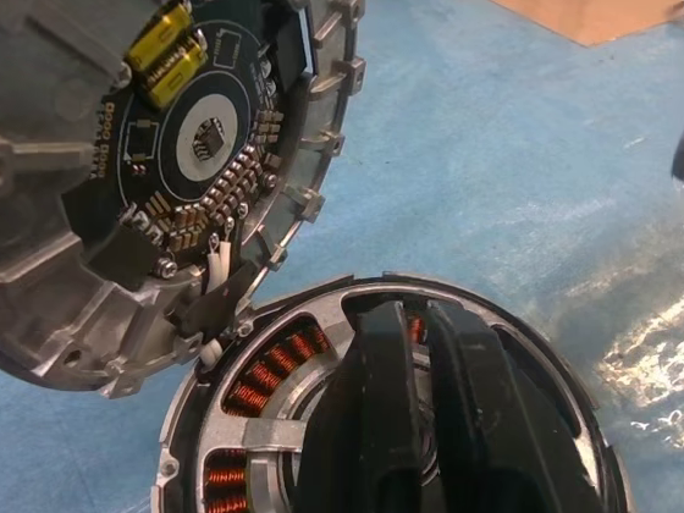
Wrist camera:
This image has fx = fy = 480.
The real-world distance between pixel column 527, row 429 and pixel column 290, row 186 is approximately 8 centimetres.
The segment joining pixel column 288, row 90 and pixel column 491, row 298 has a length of 10 centimetres.
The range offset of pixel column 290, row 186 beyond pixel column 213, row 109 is 3 centimetres.
